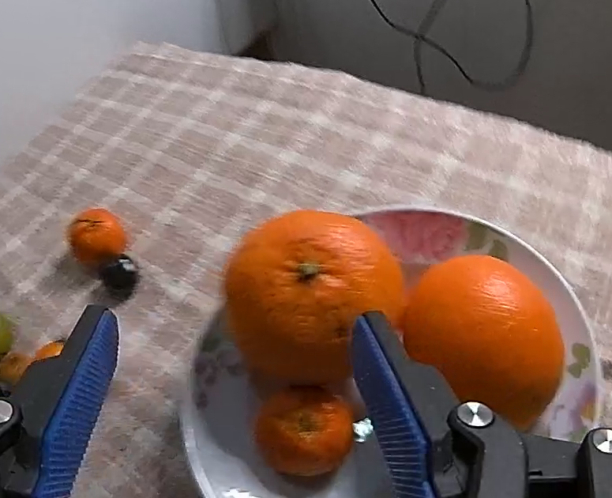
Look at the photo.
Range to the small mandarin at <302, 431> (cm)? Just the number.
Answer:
17.8
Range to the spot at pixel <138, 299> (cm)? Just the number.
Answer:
27.4
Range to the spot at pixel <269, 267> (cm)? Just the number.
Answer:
18.1
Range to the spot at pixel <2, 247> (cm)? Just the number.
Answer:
31.3
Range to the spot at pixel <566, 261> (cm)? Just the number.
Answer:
24.3
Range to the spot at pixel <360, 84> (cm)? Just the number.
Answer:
35.6
